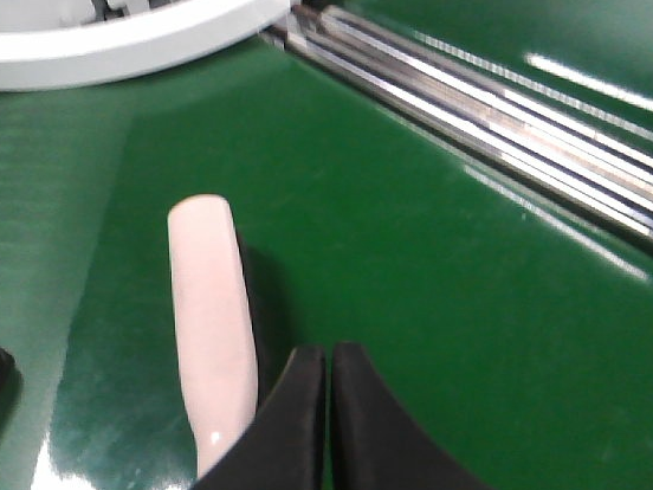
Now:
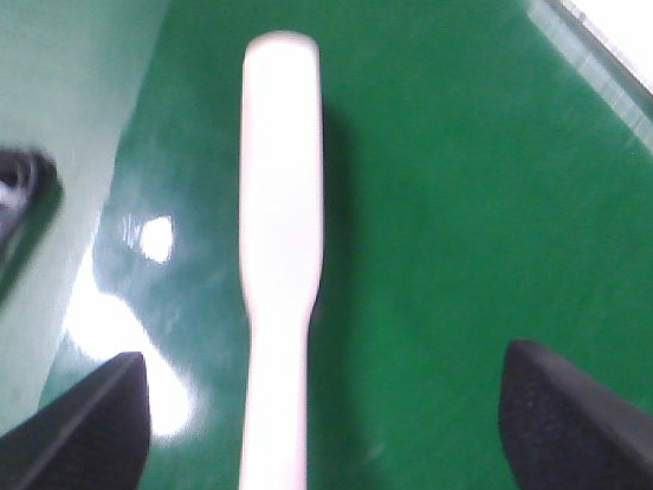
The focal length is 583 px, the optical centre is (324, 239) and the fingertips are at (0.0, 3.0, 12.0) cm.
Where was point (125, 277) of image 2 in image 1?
[84, 449]
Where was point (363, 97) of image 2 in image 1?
[285, 236]
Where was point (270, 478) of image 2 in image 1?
out of view
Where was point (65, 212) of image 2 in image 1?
[23, 400]
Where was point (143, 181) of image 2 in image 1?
[95, 357]
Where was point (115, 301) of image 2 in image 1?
[75, 475]
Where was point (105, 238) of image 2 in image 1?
[62, 416]
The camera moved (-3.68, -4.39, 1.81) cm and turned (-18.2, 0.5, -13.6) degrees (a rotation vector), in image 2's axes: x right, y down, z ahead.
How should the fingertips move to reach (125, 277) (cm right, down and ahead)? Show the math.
Same point in image 1: (84, 449)
Lens distortion: small
Without the rotation = (84, 449) rotated by (18.2, -0.5, 13.6) degrees = (69, 198)
Shift in y = 198 - 277 = -79 px
Pixels from centre = 198 - 239 = -41 px
Depth = (focal length × move down - pixels from centre × move ahead) / shift = (583 × (-4.39) - (-41) × 1.81) / (-79) = (-2559.37 - (-74.21)) / (-79) = -2485.16 / (-79) = 31.5 cm
Right of the camera = (x - centre x) × depth / focal length = (125 - 324) × 31.5 / 583 = -10.8 cm
Down from the camera = (y - centre y) × depth / focal length = (277 - 239) × 31.5 / 583 = 2.1 cm
Offset = (right, down, depth) - fingertips = (-10.8, 2.1, 31.5) - (0.0, 3.0, 12.0) = (-10.8, -0.9, 19.5) cm
Would the fingertips close on that exact spot? no
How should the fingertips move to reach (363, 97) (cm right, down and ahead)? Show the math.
Same point in image 1: (285, 236)
Lens distortion: small
Without the rotation = (285, 236) rotated by (18.2, -0.5, 13.6) degrees = (302, 35)
Shift in y = 35 - 97 = -62 px
Pixels from centre = 35 - 239 = -204 px
Depth = (focal length × move down - pixels from centre × move ahead) / shift = (583 × (-4.39) - (-204) × 1.81) / (-62) = (-2559.37 - (-369.24)) / (-62) = -2190.13 / (-62) = 35.3 cm
Right of the camera = (x - centre x) × depth / focal length = (363 - 324) × 35.3 / 583 = 2.4 cm
Down from the camera = (y - centre y) × depth / focal length = (97 - 239) × 35.3 / 583 = -8.6 cm
Offset = (right, down, depth) - fingertips = (2.4, -8.6, 35.3) - (0.0, 3.0, 12.0) = (2.4, -11.6, 23.3) cm
Would the fingertips close on that exact spot? no
